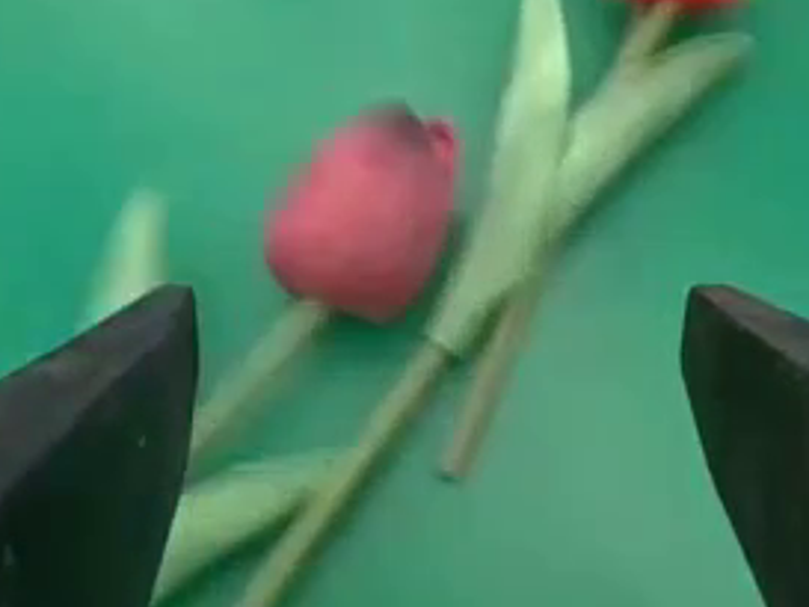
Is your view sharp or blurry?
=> It's blurry, with soft edges throughout.
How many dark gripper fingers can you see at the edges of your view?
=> I can see two gripper fingers.
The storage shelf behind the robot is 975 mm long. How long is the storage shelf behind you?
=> The storage shelf behind me is 975 mm long.
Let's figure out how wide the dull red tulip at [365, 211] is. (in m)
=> Roughly 0.033 m.
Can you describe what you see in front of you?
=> I see artificial-looking tulips with pale green leaves and long stems lying on a green surface. A pinkish-red bloom is near the middle, and part of a brighter red one shows at the top right. Dark parts of my gripper come in from the sides.
